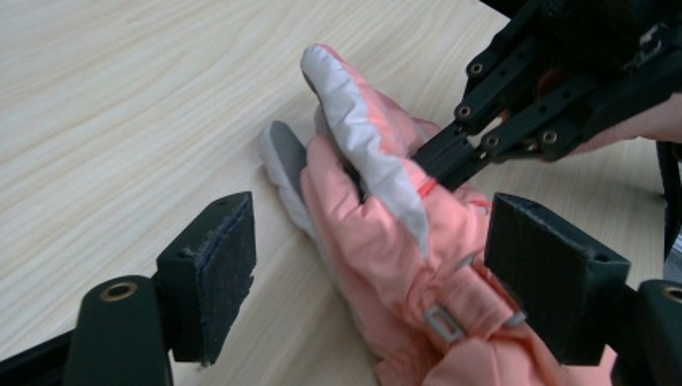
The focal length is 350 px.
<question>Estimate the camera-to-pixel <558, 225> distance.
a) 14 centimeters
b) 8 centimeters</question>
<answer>b)</answer>
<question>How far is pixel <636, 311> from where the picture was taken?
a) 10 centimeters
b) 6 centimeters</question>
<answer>b)</answer>
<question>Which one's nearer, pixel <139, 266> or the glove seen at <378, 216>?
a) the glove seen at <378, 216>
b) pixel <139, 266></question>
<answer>a)</answer>
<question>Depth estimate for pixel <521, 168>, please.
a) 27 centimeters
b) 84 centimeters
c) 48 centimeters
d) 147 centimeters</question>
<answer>a)</answer>
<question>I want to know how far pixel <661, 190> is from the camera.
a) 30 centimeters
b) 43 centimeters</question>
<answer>a)</answer>
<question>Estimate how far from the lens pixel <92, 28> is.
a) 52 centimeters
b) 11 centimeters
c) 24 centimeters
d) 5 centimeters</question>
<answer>c)</answer>
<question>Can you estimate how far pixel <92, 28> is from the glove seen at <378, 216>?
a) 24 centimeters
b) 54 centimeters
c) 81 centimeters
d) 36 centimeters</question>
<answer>a)</answer>
